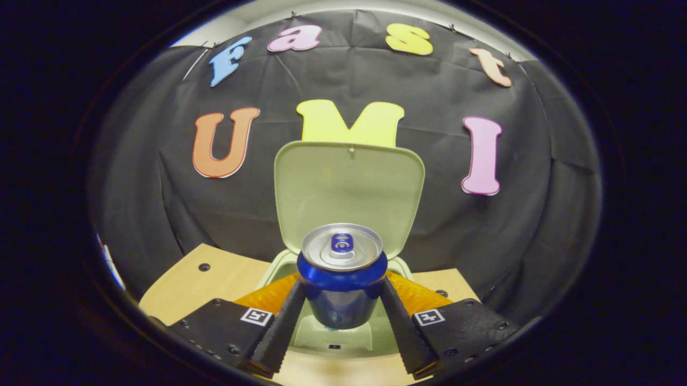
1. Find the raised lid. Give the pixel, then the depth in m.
column 348, row 193, 0.208 metres
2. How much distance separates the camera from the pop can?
Somewhere near 0.093 metres.
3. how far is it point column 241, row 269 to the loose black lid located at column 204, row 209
I can't spot any loose black lid.
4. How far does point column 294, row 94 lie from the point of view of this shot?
Looks like 0.456 metres.
